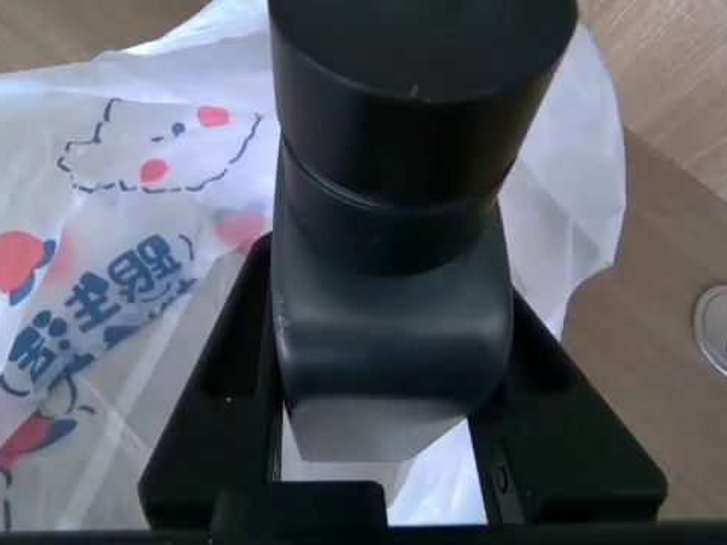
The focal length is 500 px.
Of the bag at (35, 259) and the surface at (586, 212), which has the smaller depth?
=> the surface at (586, 212)
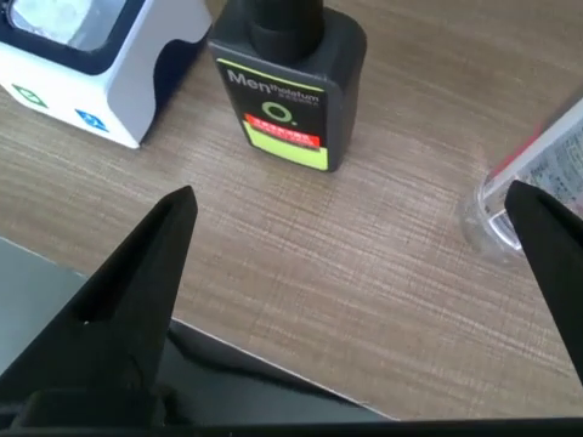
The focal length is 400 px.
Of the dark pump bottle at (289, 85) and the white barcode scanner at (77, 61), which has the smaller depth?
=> the dark pump bottle
